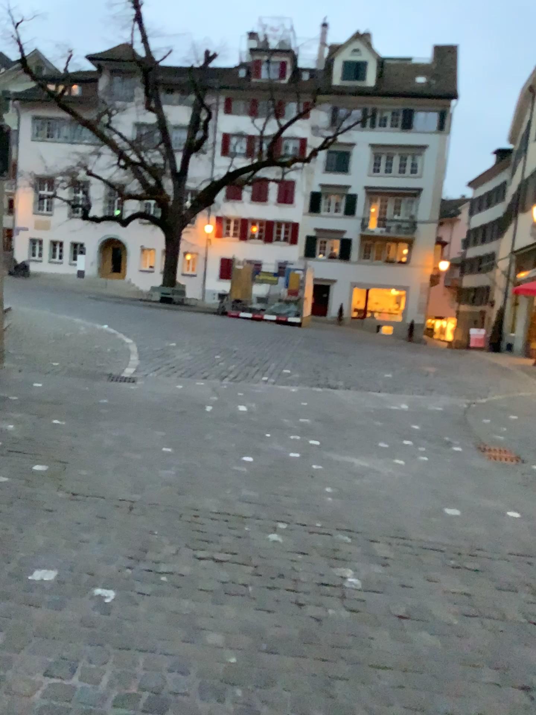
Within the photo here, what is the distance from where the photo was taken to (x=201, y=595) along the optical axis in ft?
8.45

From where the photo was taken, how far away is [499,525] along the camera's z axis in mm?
3979

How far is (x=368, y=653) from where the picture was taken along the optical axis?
2.30 m

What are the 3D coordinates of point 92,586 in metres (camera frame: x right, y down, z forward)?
(-0.76, 1.02, 2.54)

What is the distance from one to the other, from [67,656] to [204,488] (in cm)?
193

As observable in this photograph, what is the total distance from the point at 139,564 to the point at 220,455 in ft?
6.53

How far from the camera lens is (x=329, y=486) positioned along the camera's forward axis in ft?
14.3

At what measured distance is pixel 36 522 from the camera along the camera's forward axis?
3.12 meters

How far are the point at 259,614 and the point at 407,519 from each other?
1.68 m

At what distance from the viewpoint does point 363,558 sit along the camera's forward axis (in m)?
3.18

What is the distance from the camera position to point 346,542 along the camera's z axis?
11.1ft

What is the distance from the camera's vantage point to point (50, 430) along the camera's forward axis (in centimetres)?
482

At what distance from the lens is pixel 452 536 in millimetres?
3674

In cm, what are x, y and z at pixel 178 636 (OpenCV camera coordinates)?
(-34, 110, 225)

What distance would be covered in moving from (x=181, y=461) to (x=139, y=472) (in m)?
0.45

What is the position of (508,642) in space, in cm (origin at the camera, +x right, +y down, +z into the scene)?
(103, 125, 251)
